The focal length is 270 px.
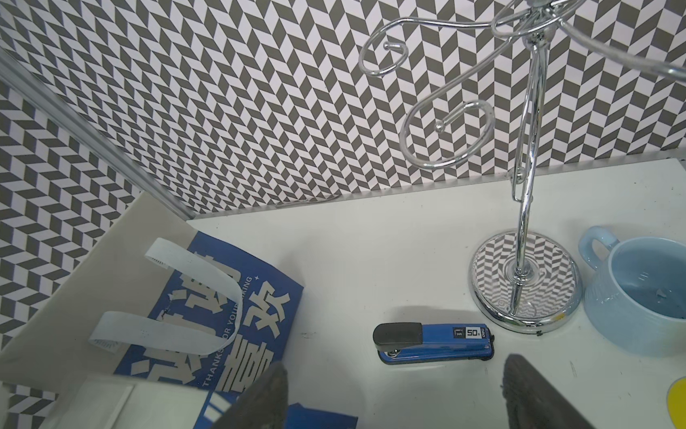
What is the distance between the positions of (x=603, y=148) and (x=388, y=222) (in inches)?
15.10

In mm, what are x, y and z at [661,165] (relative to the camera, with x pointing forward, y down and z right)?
(399, -78, 540)

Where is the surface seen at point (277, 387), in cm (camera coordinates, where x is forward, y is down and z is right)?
(8.6, 5.0, -2.0)

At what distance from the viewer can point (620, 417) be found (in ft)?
0.825

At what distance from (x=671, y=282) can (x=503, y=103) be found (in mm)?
297

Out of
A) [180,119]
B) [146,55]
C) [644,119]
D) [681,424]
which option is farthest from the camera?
[180,119]

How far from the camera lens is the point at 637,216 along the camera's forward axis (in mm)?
365

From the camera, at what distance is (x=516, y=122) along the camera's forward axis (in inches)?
16.42

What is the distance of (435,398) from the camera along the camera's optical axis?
0.325 m

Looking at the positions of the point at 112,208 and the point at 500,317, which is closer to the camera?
the point at 500,317

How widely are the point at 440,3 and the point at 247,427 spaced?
434 mm

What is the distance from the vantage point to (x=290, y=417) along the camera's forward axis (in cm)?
29.2

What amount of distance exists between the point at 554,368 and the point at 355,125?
1.463ft

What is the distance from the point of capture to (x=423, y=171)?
53.4cm

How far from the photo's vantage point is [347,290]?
1.526ft

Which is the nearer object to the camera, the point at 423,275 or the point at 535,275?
the point at 535,275

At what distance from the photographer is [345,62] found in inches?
16.76

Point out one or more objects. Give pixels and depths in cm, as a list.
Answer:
- pale blue mug (659,295): 27.7 cm
- blue stapler (433,342): 32.8 cm
- chrome rack (525,282): 34.5 cm
